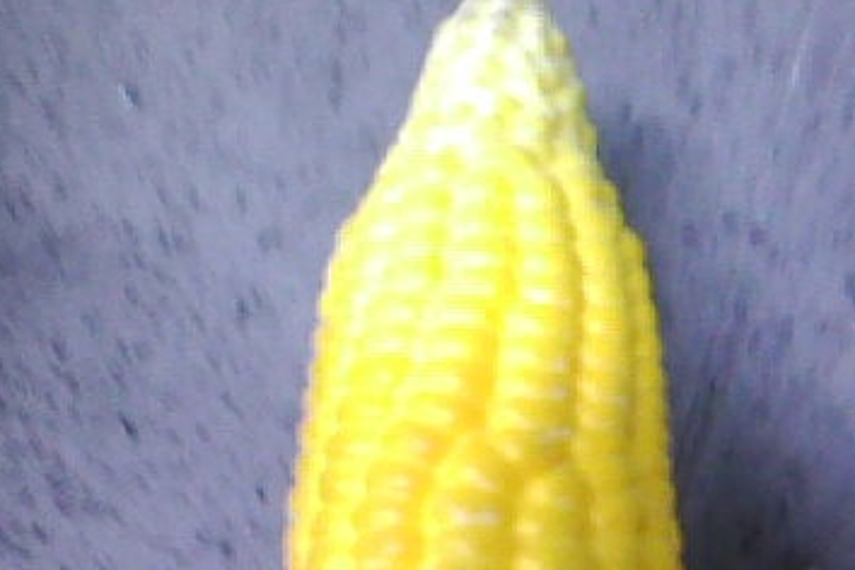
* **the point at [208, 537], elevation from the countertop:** 0 millimetres.
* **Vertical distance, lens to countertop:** 183 millimetres.
